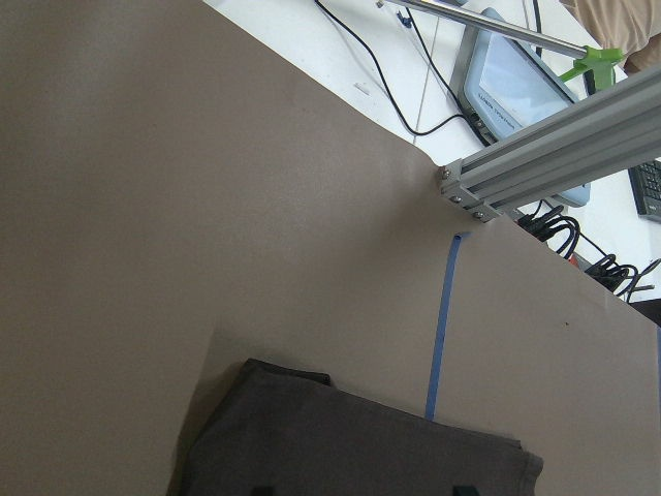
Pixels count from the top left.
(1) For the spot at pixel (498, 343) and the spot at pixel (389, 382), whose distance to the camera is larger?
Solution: The spot at pixel (498, 343)
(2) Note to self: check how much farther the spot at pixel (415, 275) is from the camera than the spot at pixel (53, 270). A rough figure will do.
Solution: 155 millimetres
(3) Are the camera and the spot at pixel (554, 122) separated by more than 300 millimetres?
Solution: Yes
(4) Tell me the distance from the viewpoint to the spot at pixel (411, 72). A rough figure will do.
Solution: 653 millimetres
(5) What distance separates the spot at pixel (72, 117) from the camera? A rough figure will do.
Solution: 288 millimetres
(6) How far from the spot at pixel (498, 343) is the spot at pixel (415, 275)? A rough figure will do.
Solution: 116 millimetres
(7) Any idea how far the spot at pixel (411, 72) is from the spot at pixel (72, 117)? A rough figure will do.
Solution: 479 millimetres
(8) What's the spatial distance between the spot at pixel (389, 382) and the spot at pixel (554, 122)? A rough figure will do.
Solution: 239 millimetres
